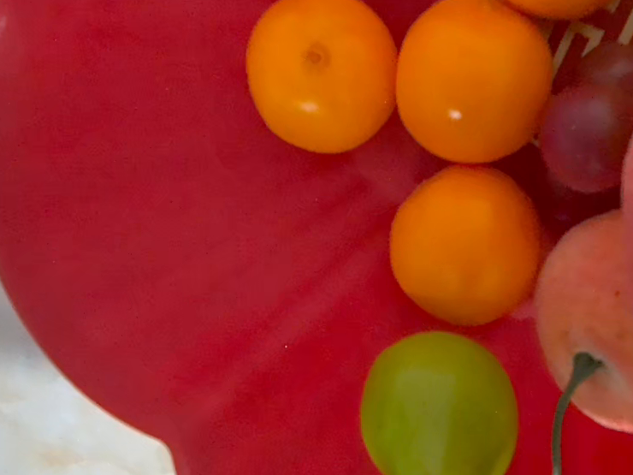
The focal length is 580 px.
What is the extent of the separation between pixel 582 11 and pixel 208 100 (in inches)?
3.30

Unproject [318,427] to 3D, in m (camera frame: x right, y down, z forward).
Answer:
(0.002, 0.038, 0.129)

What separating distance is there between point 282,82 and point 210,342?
5.4cm

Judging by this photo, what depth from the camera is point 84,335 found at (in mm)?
131

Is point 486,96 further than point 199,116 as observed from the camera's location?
No

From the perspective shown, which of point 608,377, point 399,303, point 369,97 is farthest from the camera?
point 399,303

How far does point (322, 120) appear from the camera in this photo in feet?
0.395

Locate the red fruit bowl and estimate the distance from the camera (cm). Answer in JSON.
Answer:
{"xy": [132, 163], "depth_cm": 13.6}

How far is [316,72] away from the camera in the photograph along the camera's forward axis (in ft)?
0.382

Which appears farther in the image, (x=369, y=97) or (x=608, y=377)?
(x=369, y=97)

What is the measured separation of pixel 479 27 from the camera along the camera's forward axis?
3.97 inches

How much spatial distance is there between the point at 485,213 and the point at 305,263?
47mm

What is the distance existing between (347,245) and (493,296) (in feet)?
0.135

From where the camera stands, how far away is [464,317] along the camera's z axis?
0.118m

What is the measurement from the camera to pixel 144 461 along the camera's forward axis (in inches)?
7.92

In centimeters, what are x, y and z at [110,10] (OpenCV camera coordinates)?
(-4.1, -4.4, 12.8)

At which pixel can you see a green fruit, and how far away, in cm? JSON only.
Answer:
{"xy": [440, 419], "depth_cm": 9.9}

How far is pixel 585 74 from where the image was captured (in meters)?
0.098

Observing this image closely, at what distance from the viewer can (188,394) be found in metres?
0.127
